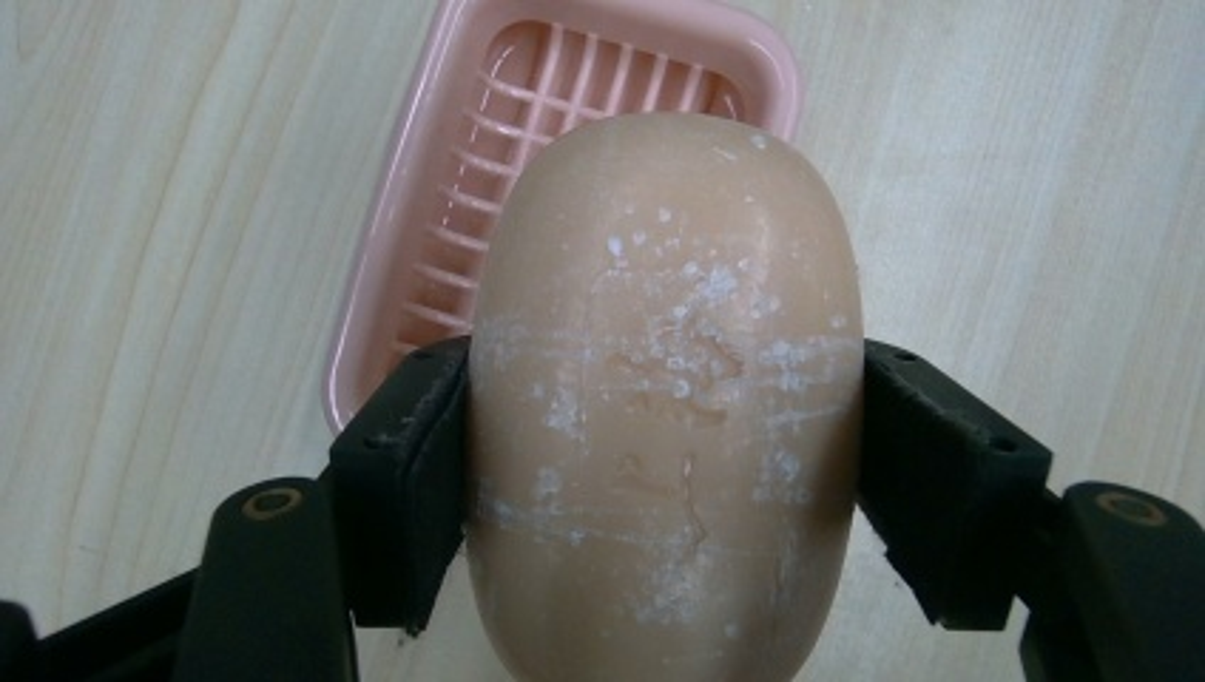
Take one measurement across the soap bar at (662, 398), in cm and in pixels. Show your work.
Actual size ~ 5.2 cm
Edge pixels: (469, 395), (859, 402)
Size in pixels = sqrt((859 - 469)**2 + (402 - 395)**2) = 390 px
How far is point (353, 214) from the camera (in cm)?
16.8
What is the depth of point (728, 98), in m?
0.150
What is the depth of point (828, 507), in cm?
8.0
